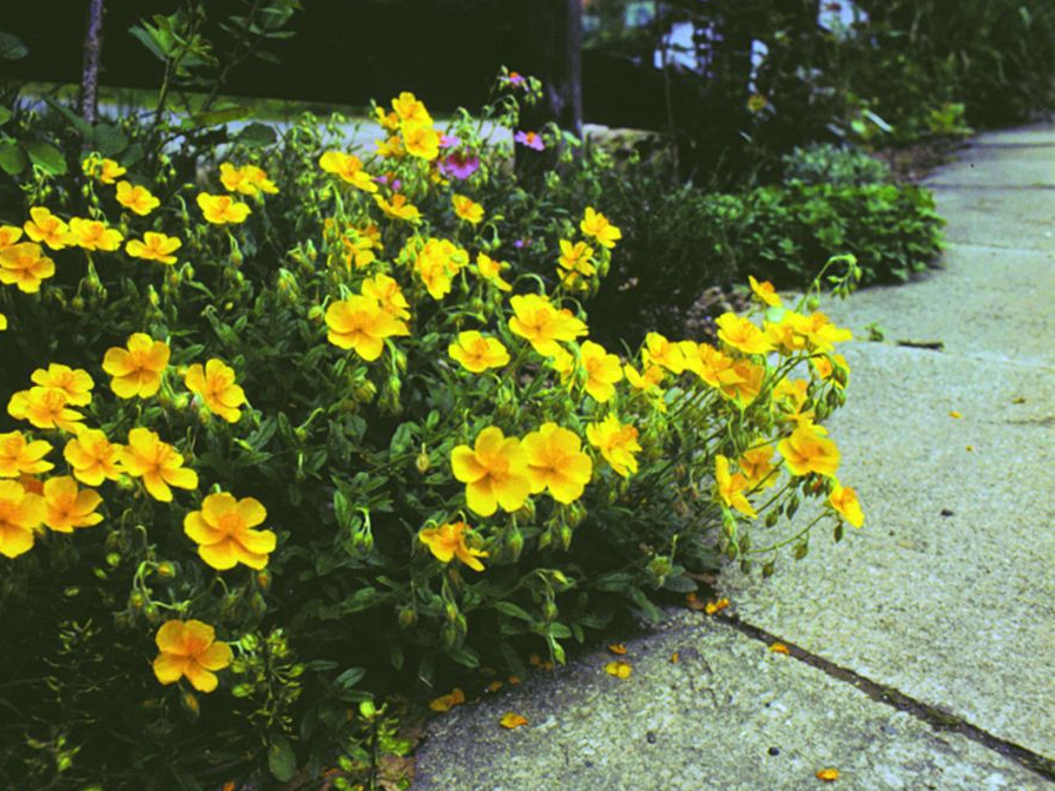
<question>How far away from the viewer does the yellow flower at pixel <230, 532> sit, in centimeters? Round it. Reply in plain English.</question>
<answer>42 cm from the camera.</answer>
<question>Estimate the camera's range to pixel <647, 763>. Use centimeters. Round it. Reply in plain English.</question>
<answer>Around 46 cm.</answer>
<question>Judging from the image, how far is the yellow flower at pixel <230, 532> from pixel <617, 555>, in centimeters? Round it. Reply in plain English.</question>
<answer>My estimate is 18 cm.</answer>
